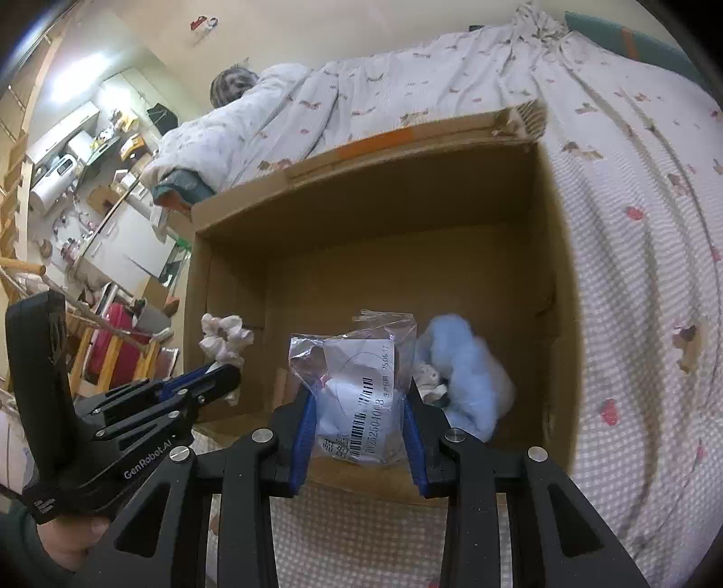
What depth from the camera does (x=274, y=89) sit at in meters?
0.758

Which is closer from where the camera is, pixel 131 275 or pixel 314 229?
pixel 314 229

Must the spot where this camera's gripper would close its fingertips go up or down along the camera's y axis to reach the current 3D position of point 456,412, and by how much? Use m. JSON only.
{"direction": "down", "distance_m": 0.026}

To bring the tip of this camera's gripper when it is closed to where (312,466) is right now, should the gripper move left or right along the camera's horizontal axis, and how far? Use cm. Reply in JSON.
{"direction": "left", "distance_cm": 3.1}

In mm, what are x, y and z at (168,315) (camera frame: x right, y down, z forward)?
(-1380, 17, 1675)

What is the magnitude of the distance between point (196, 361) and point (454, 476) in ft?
0.771

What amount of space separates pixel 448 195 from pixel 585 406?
0.189 metres

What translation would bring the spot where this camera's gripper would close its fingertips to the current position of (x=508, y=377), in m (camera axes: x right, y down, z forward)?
(0.101, 0.008, 0.039)

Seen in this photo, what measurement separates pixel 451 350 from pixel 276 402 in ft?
0.623

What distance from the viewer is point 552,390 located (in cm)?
13.3

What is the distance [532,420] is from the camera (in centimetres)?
16.4

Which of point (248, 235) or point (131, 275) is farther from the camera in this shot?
point (131, 275)

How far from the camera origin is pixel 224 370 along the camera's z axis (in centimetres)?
17.2

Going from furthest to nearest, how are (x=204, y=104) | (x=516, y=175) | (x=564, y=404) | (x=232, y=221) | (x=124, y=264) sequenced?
(x=204, y=104), (x=124, y=264), (x=232, y=221), (x=516, y=175), (x=564, y=404)

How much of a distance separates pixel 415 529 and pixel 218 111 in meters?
1.022

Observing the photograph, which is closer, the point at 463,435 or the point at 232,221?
the point at 463,435

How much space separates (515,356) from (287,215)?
8.16 inches

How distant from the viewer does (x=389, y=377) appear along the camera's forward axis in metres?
0.098

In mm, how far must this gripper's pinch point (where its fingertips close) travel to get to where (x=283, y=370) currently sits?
166

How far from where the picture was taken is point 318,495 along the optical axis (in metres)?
0.202

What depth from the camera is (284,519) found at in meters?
0.204

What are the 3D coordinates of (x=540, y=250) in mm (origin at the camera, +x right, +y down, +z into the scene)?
(116, -40, 149)

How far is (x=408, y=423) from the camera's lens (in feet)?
0.297

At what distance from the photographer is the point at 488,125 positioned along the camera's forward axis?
0.231m

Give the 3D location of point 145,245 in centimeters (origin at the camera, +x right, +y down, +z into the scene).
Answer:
(-204.2, -65.2, 202.3)

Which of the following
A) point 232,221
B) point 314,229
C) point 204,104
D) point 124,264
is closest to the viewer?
point 232,221

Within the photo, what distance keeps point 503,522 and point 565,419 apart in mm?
84
